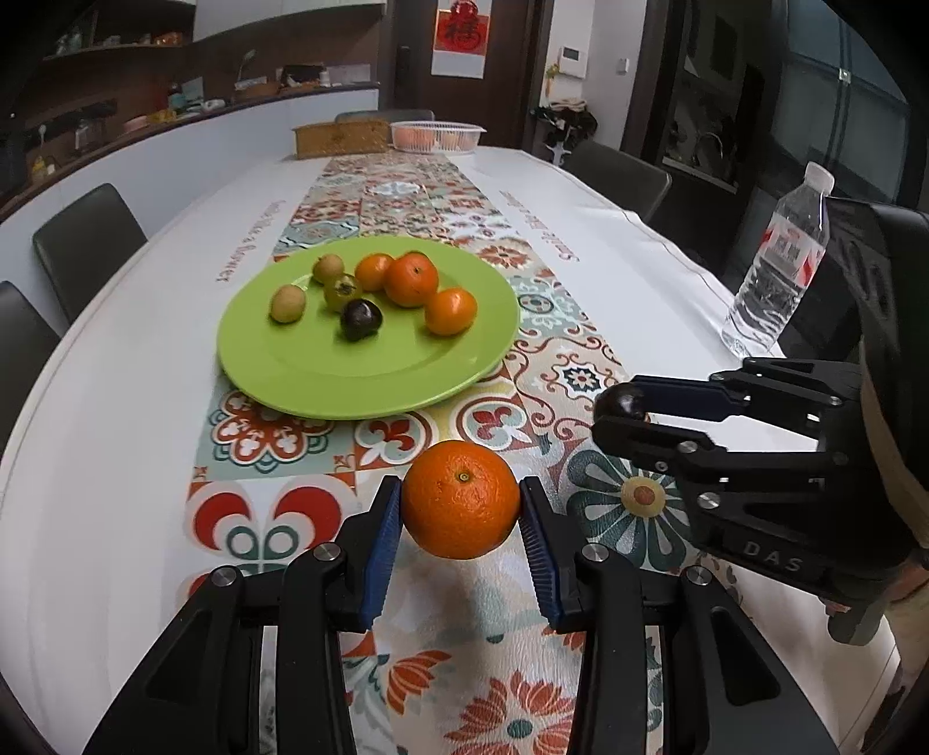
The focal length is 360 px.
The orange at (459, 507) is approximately 35 millimetres in width.
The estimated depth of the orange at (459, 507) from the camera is 94 millimetres.
